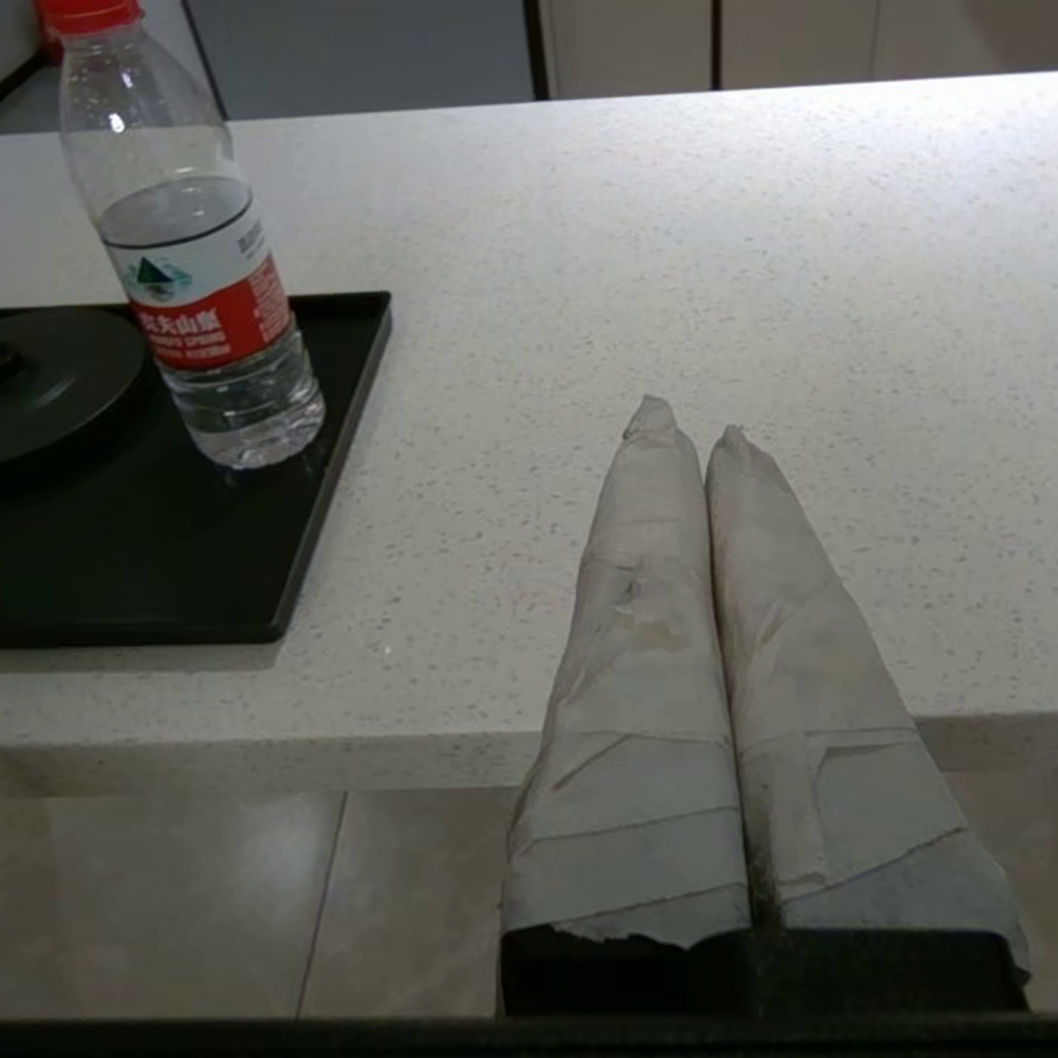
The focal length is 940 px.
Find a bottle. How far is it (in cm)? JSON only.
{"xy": [204, 278], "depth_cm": 38.2}
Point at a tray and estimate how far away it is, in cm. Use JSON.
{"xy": [115, 559], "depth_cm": 41.4}
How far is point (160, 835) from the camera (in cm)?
121.6
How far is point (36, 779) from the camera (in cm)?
36.1
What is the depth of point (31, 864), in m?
1.20
